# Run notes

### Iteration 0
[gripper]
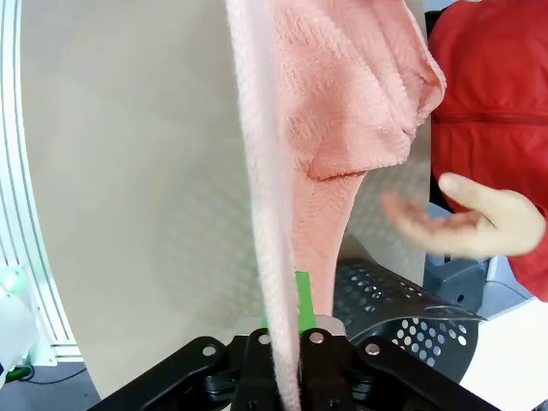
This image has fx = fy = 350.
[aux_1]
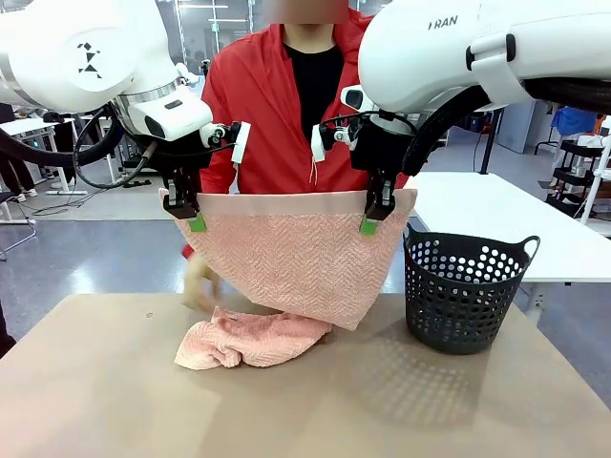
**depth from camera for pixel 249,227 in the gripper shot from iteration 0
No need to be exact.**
49 cm.

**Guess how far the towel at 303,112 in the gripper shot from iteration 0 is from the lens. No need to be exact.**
40 cm.


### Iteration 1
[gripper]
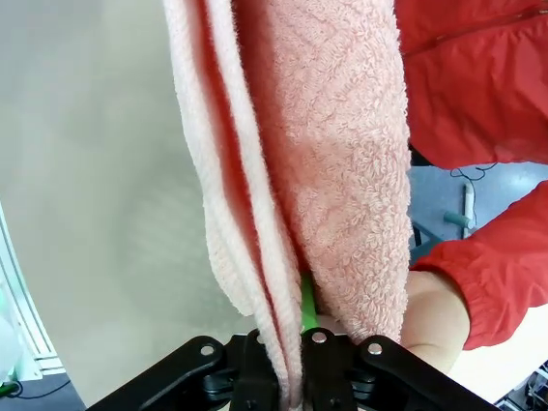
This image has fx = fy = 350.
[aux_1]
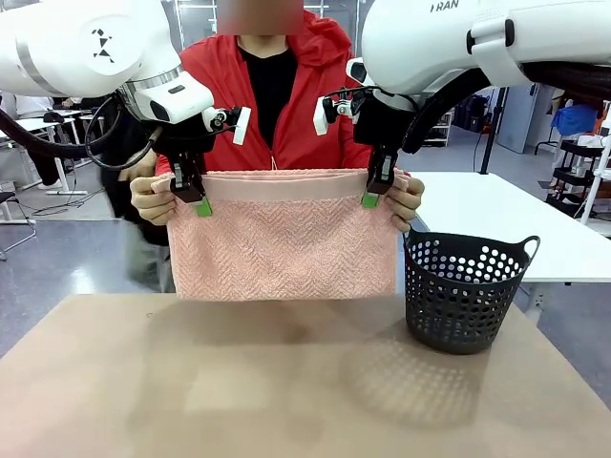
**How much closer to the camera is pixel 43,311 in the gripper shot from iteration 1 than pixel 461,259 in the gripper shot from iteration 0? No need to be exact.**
80 cm.

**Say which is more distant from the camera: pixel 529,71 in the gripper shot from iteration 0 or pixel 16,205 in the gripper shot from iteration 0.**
Pixel 16,205 in the gripper shot from iteration 0.

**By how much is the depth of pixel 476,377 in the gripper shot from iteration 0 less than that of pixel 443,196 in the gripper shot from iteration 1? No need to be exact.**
106 cm.

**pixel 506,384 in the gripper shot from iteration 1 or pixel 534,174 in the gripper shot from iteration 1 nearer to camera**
Pixel 506,384 in the gripper shot from iteration 1.

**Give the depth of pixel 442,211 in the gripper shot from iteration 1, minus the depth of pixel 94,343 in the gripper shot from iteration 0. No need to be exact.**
131 cm.

